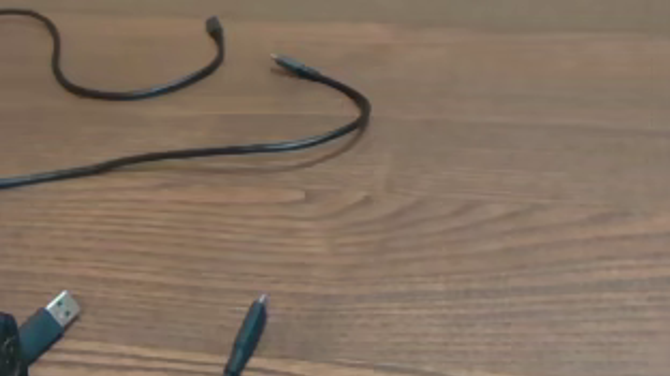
What is the true 3D distance from the surface at (183, 254) to the surface at (151, 16)? Use a full sentence.
The vector from the surface at (183, 254) to the surface at (151, 16) has a length of 34.5 cm.
Let me know the depth of the surface at (151, 16). Use a full sentence.
From where the picture was taken, the surface at (151, 16) is about 64.5 cm away.
What distance is the surface at (220, 142) from the camera at? Use a full sentence.
Relative to the camera, the surface at (220, 142) sits at a depth of 46.1 cm.
How far does the camera sit from the surface at (243, 140)? Use a full sentence.
The z-distance from the camera to the surface at (243, 140) is 46.2 cm.
How far is the surface at (183, 254) from where the picture was taken? Use a full sentence.
From the lens, the surface at (183, 254) is about 37.4 cm away.
From the surface at (243, 140), how far is the surface at (132, 200)? Use a full sentence.
The real-world distance between the surface at (243, 140) and the surface at (132, 200) is approximately 8.5 cm.
Please tell me the depth of the surface at (132, 200) as seen from the camera. Use a full sentence.
The surface at (132, 200) lies at roughly 41.2 cm from the camera.
